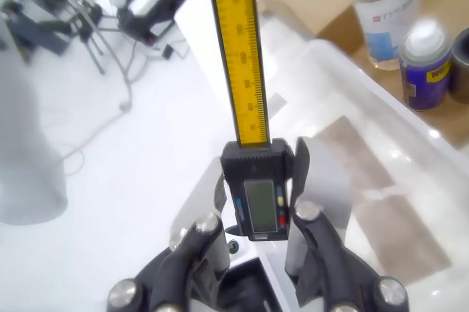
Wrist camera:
<question>Is the can near <426, 49> small enough across to fit a 2 cm opening? (yes/no)</question>
<answer>No</answer>
<question>Find the distance between the can near <426, 49> and the camera. [cm]</question>
<answer>Roughly 19.9 cm</answer>
